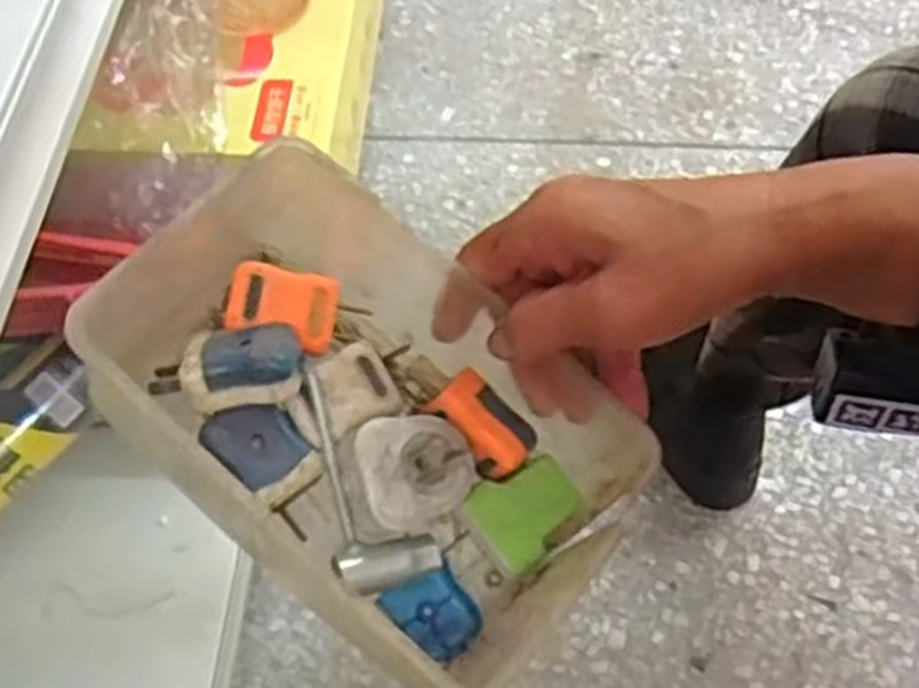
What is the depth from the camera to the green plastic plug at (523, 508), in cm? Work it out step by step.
Opposite edges: (485, 542), (569, 478)
Physical size across the line of sight ≈ 4.4 cm
Apparent size = √((569 − 485)² + (542 − 478)²) = 106 px
Focal length ≈ 1050 px
Depth = focal length × physical size ÷ apparent size = 1050 × 4.4 ÷ 106 = 43.6 cm
